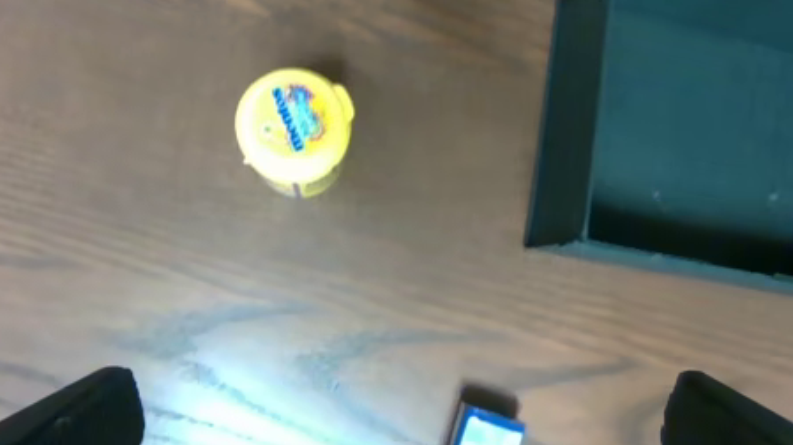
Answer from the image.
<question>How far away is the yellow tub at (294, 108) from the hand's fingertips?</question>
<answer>0.204 m</answer>
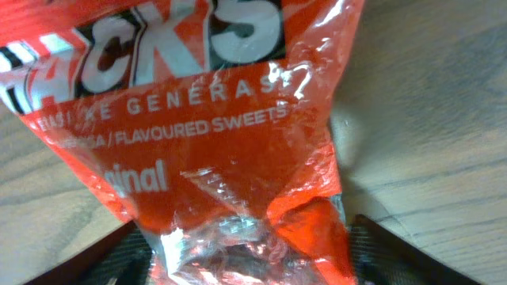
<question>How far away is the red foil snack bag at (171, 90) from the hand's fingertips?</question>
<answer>0.059 m</answer>
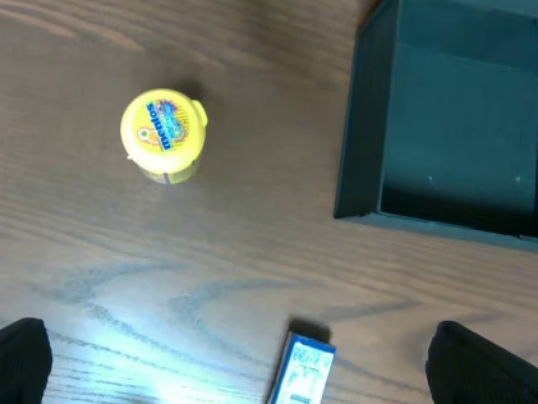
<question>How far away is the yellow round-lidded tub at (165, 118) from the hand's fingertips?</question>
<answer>0.202 m</answer>
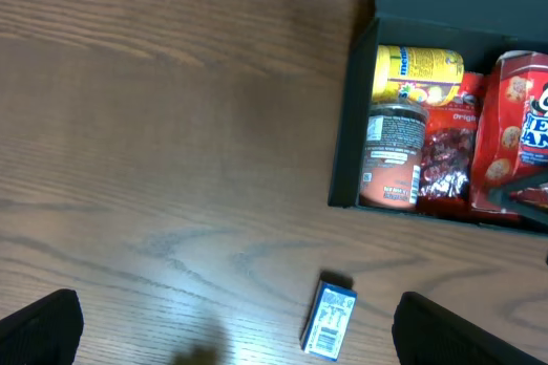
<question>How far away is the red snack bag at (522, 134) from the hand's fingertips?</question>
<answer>0.337 m</answer>
